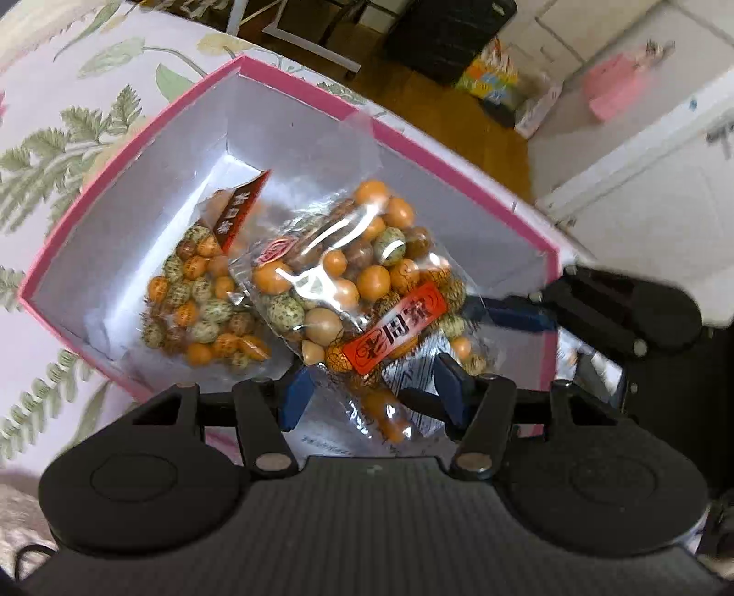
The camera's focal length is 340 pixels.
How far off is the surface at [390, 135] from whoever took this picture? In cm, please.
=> 20.7
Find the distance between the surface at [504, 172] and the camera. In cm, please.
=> 124.7
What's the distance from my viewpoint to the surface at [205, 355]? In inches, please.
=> 7.3
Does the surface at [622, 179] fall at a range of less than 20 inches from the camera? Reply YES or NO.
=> NO
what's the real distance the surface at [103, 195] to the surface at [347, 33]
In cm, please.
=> 142.0
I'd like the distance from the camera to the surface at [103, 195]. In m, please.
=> 0.122
